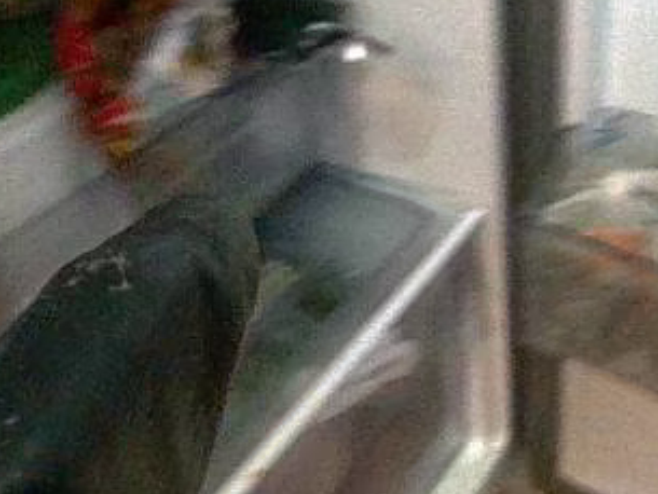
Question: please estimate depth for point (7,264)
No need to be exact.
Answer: 50 cm

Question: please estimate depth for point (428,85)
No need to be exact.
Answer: 55 cm

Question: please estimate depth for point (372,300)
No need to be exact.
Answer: 58 cm

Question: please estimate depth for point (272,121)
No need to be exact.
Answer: 63 cm

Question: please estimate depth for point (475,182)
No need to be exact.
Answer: 58 cm

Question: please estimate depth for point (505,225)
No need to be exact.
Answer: 59 cm

